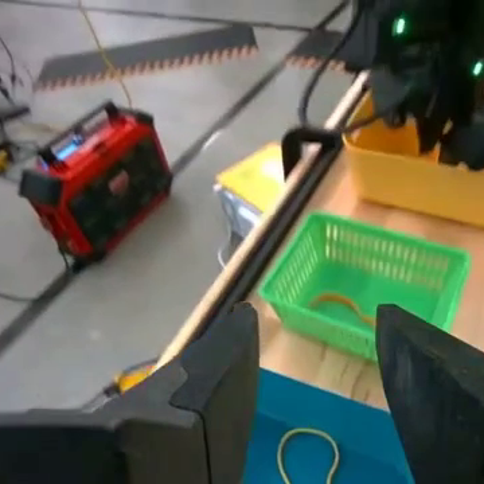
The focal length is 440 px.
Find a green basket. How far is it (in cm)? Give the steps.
Position in the image: (354, 260)
Opposite edges: (344, 350), (379, 227)
Size in pixels = √((379 − 344)² + (350 − 227)²) = 128 px
Real size ≈ 11.6 cm
Depth = focal length × real size / size in pixels = 440 × 11.6 / 128 = 39.9 cm
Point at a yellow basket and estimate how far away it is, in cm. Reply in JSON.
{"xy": [402, 180], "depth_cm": 45.2}
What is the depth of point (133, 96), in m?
2.53
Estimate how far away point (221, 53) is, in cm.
279.4
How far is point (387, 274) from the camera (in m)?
0.42
